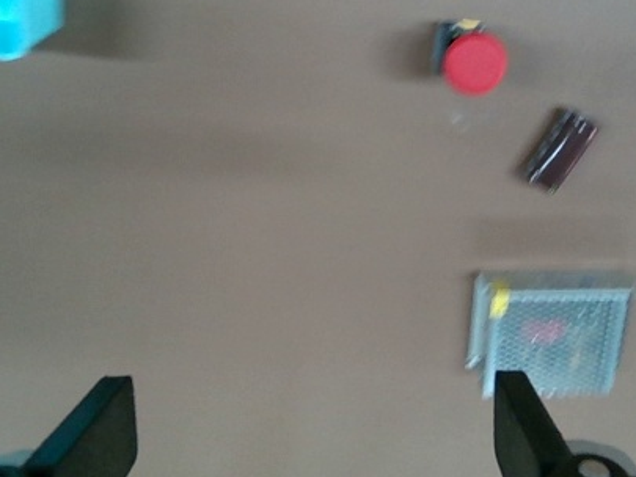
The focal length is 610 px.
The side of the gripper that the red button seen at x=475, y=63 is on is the right.
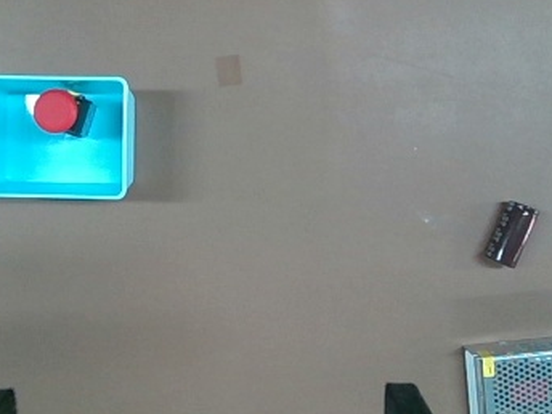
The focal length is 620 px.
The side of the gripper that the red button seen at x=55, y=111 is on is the left.
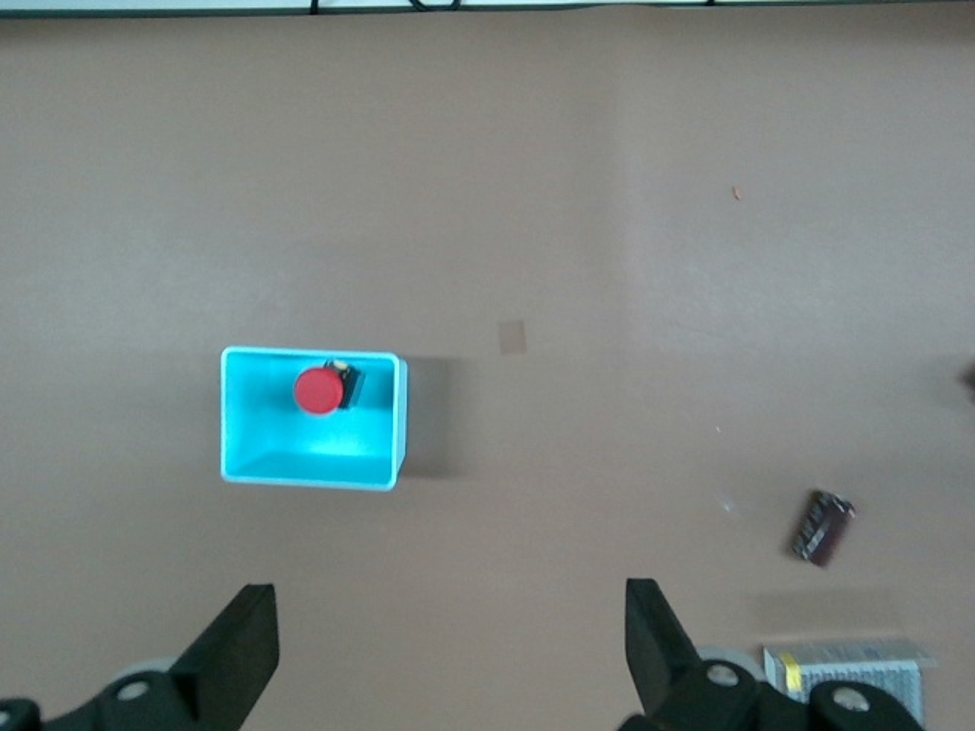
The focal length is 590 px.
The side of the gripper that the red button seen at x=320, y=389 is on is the left.
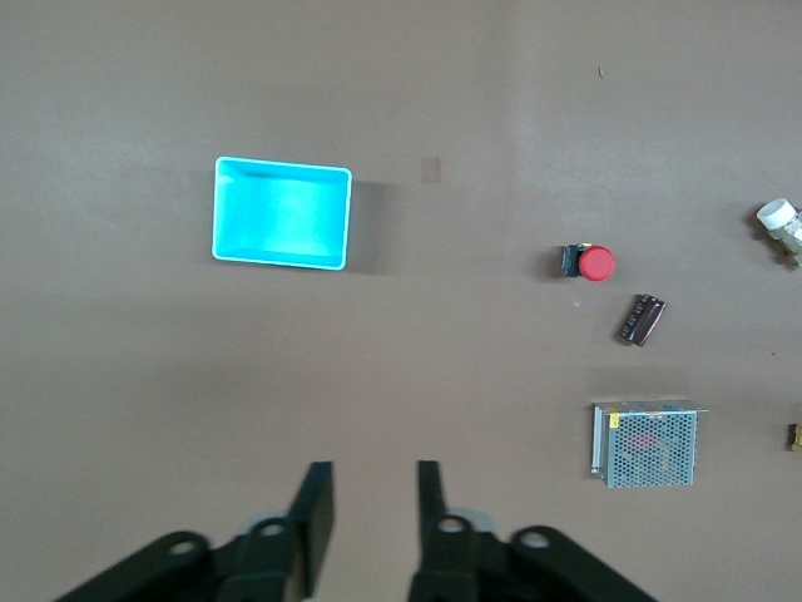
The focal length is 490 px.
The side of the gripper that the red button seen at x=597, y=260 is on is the right.
